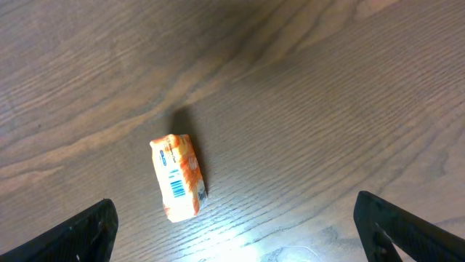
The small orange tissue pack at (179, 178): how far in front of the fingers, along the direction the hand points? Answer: roughly 97 mm
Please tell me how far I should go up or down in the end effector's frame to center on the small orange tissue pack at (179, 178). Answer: 53 mm down
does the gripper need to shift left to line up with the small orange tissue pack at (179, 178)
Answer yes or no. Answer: yes
